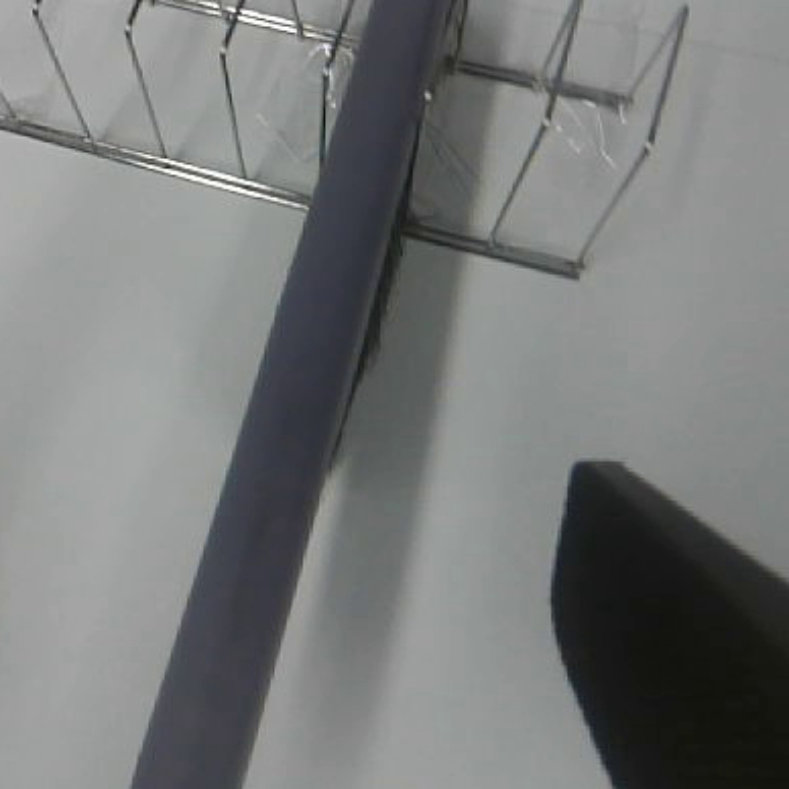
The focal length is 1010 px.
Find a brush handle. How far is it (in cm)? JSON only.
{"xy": [204, 720], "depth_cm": 26.5}
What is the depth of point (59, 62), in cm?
47.4
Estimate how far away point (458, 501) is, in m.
0.40
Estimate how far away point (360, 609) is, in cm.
39.3
